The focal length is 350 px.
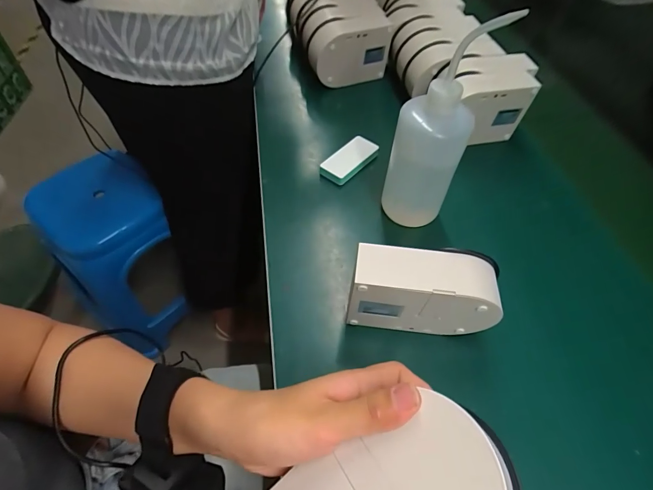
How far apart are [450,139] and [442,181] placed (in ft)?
0.223

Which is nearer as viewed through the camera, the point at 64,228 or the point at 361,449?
the point at 361,449

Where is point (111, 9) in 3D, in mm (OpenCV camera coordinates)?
(-280, -306, 461)

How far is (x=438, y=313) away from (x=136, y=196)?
78.4 centimetres

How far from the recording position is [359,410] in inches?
7.77

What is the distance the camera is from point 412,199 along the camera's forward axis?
0.439m

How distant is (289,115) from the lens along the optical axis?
24.04 inches

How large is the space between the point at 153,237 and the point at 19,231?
0.683m

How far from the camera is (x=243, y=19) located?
1.856 feet

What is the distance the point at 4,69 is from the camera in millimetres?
1567

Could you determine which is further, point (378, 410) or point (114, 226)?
point (114, 226)

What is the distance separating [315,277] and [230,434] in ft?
0.745

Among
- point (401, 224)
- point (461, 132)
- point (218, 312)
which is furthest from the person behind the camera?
point (218, 312)

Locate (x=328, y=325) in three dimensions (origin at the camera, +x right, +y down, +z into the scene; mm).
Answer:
(2, 84, 372)

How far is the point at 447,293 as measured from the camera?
293 millimetres

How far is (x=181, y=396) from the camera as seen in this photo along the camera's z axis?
23.1 centimetres

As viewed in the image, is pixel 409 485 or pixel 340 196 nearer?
pixel 409 485

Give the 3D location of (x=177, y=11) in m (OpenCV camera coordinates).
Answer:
(-0.206, -0.324, 0.491)

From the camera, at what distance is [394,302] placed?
1.038 feet

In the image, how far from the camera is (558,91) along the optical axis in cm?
64.7

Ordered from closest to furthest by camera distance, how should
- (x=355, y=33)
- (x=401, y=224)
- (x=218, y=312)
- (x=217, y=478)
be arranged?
1. (x=217, y=478)
2. (x=401, y=224)
3. (x=355, y=33)
4. (x=218, y=312)

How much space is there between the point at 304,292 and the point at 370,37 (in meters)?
0.437

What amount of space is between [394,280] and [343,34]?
0.446 m
